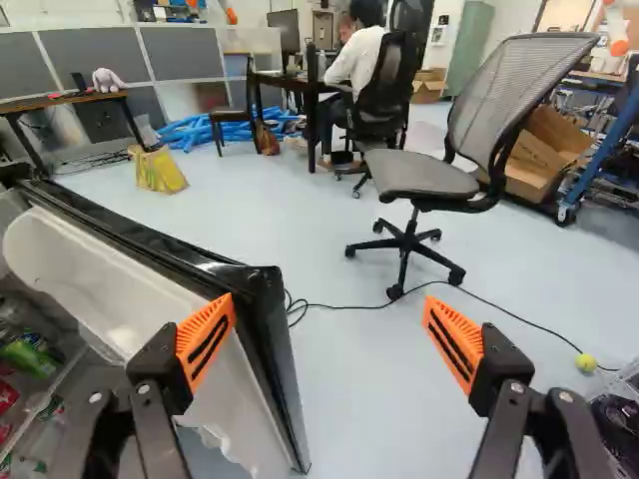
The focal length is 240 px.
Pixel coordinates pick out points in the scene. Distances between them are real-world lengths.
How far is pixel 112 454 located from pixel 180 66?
386.3cm

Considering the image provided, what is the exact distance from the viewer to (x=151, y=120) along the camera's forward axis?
2.82 metres

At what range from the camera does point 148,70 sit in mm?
2580

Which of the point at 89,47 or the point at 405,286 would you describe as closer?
the point at 405,286

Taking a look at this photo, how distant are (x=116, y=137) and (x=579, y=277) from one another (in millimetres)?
4187

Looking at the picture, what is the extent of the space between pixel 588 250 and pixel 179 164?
11.599ft

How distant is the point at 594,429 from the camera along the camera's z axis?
0.09 metres

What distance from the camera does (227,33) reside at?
293.6 cm

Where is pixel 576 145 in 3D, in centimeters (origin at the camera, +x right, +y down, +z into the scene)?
(184.7, -77.7, 172.4)

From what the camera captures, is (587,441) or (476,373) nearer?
(587,441)

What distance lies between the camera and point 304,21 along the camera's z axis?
6.30 metres

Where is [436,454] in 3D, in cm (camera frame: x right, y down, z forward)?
(33.0, 63.0, 72.0)

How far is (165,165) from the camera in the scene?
192.6cm

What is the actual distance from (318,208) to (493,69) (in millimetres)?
1260

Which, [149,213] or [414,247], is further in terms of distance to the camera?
[149,213]

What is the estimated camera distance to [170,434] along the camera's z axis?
86mm

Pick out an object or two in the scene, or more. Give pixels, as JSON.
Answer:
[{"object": "red can", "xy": [6, 394]}, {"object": "fridge door", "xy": [111, 283]}, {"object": "green can", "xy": [32, 355]}]

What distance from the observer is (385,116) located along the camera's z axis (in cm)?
180.3
